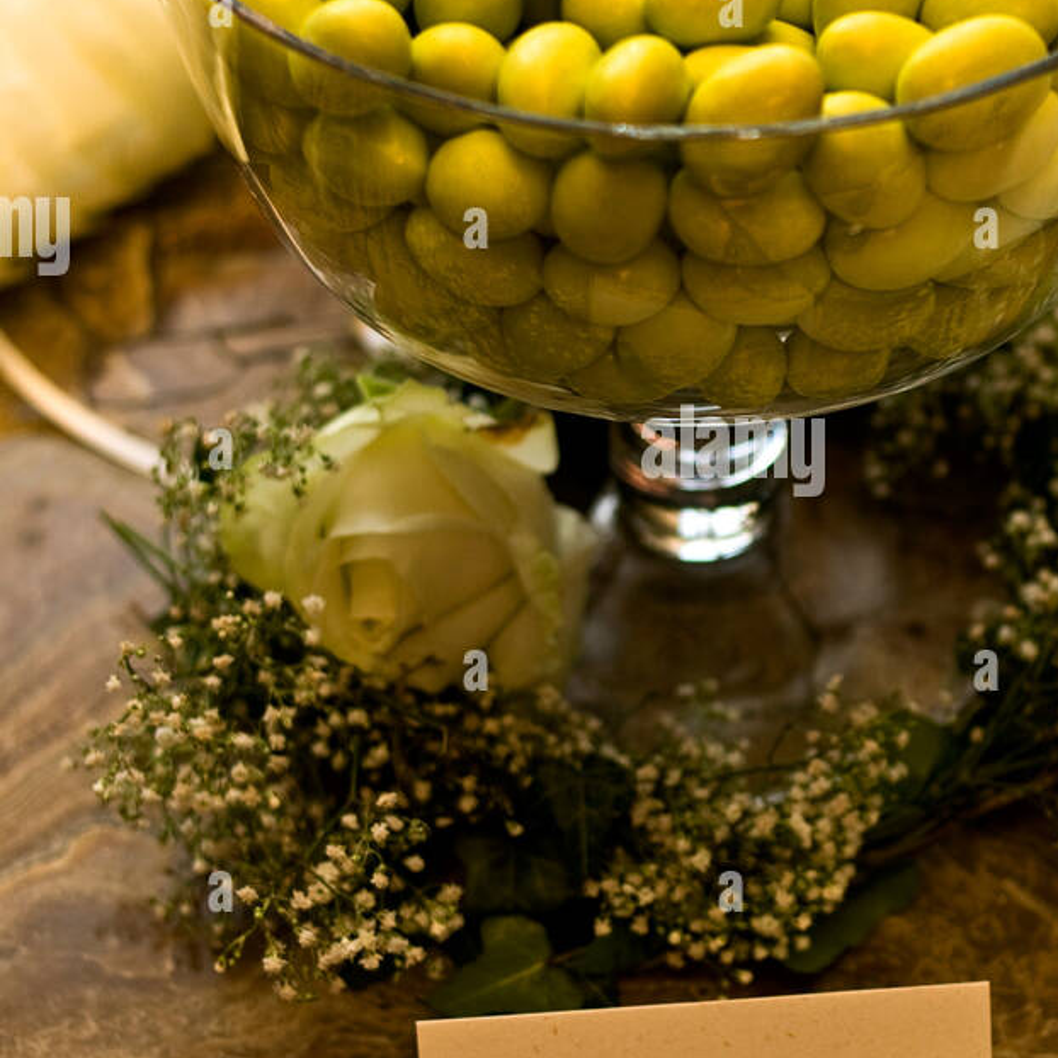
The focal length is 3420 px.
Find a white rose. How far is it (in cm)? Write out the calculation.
Pixel: (422, 543)
Opposite edges: (247, 495), (582, 585)
Apparent span = sqrt((582 - 247)**2 + (585 - 495)**2) = 347 px
True span ~ 6.5 cm
Distance = focal length * true span / apparent span = 3420 * 6.5 / 347 = 64.1 cm
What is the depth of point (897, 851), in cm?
65.8
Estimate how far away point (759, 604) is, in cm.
71.6
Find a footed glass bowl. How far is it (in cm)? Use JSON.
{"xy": [693, 301], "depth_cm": 53.7}
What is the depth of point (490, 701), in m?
0.652
